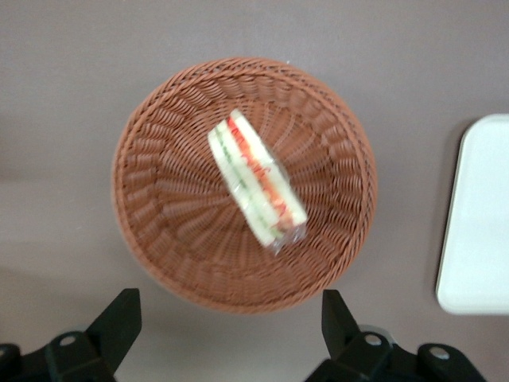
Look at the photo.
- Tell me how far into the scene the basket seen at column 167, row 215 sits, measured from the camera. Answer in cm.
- 39 cm
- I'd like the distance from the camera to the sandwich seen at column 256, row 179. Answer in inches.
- 11 in
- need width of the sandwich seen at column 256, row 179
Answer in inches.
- 2 in
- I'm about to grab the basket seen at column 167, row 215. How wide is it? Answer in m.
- 0.29 m
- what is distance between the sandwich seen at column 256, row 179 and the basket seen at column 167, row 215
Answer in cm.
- 16 cm
